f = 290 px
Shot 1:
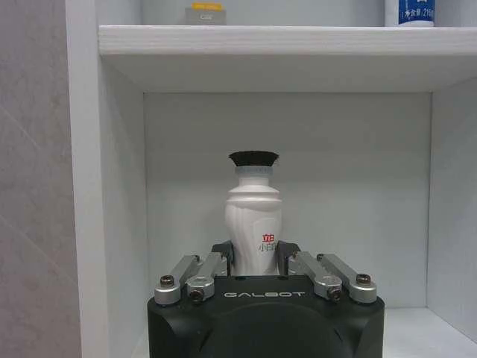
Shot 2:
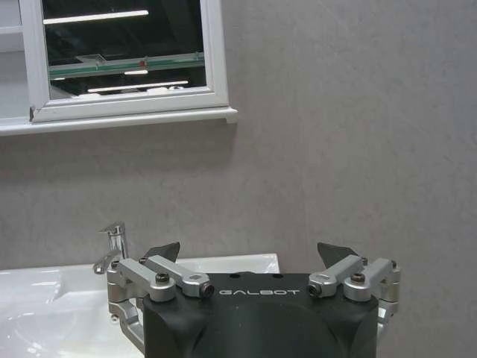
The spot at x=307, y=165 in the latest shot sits 30 in from the camera.
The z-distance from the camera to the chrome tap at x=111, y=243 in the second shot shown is 28 in.
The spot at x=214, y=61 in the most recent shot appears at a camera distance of 25 in.
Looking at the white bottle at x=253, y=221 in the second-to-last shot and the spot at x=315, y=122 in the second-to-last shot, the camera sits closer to the white bottle at x=253, y=221 in the second-to-last shot.
